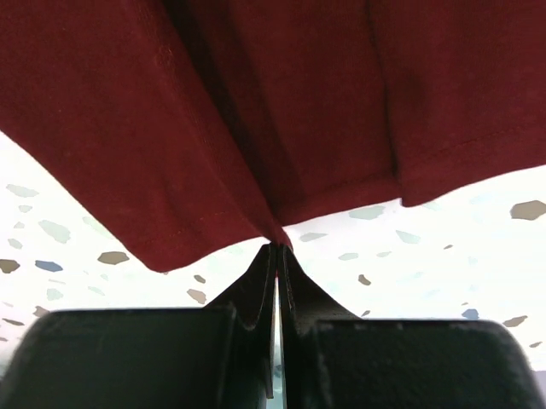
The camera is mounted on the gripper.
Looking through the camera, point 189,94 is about 5 in away.
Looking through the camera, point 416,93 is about 5 in away.
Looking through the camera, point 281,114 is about 5 in away.
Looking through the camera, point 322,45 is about 4 in away.
